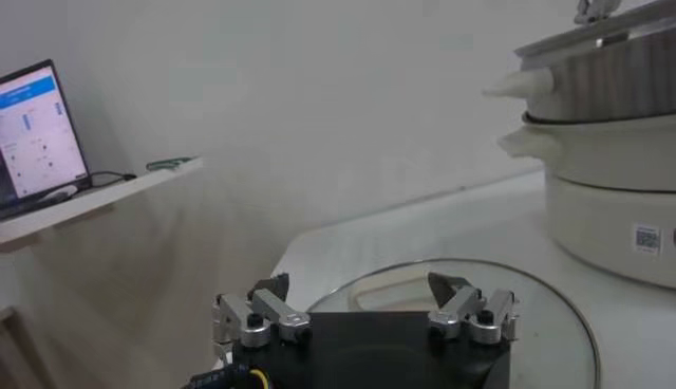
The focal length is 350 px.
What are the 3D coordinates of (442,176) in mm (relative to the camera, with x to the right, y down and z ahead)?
(195, -42, 672)

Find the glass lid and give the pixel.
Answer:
[549, 316]

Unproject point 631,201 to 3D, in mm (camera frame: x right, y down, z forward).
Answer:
(230, 3, 272)

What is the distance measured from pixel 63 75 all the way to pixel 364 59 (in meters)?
0.633

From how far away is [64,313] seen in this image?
912 mm

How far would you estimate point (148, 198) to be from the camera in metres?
0.779

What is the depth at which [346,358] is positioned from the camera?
0.140 metres

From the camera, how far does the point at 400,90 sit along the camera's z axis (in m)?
0.637

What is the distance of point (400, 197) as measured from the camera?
0.695 metres

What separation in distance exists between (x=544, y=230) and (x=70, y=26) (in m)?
0.922

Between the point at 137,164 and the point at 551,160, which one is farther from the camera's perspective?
the point at 137,164

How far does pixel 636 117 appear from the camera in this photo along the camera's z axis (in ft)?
0.811

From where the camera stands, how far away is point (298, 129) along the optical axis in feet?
2.251

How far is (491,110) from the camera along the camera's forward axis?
0.624 metres

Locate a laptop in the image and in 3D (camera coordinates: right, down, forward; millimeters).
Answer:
[42, 127], at (-574, -135, 660)

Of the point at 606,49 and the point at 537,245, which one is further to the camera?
the point at 537,245

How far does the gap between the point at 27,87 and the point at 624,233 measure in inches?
37.04

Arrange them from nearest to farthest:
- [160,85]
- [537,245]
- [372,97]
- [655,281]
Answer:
[655,281] < [537,245] < [372,97] < [160,85]

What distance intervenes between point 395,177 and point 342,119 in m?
0.151
